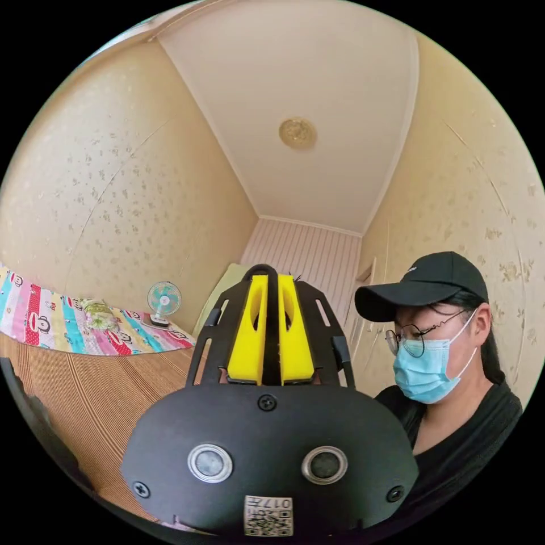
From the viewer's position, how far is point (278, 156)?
1.888 metres

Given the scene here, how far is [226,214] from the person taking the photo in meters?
2.507

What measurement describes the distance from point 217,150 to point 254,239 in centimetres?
187.6

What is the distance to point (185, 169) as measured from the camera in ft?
5.055

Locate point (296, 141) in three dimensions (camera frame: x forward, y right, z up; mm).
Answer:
(1577, 267, 1736)

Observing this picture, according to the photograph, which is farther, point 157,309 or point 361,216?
point 361,216

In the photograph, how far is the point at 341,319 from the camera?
261.1cm

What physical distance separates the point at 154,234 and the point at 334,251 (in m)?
2.909

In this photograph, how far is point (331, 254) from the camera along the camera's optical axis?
2.956 meters

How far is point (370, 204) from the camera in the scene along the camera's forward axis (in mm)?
2111

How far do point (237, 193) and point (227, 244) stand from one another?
93.9cm

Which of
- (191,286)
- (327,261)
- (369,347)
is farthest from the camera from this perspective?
(327,261)

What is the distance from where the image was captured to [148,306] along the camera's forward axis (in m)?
1.494

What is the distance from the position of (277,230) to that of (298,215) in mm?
546

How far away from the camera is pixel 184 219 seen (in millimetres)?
1771

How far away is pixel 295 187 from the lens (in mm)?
2400

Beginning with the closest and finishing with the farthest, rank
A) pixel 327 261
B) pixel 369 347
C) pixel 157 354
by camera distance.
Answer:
pixel 157 354 < pixel 369 347 < pixel 327 261

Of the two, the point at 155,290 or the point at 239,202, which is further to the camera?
the point at 239,202

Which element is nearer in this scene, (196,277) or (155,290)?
(155,290)

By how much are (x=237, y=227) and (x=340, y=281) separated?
216.4 centimetres

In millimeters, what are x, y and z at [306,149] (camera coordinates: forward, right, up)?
(1658, 398, 1666)

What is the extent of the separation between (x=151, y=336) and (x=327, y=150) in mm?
2752

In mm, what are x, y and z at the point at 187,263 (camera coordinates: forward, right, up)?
(1988, -1193, 205)
